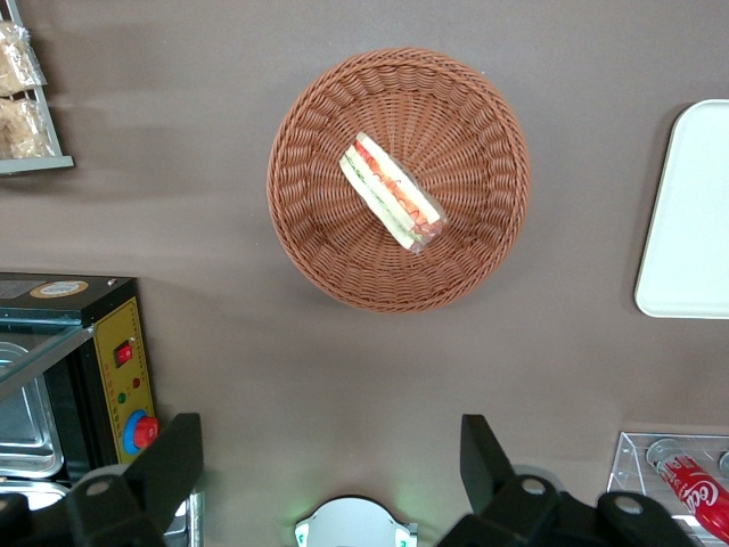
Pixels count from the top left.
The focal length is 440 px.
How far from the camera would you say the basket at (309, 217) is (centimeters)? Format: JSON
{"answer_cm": 54.9}
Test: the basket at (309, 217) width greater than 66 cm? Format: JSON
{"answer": false}
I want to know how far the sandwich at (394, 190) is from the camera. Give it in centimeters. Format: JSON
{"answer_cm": 45.4}
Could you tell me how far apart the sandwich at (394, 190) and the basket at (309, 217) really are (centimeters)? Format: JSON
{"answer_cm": 13.8}
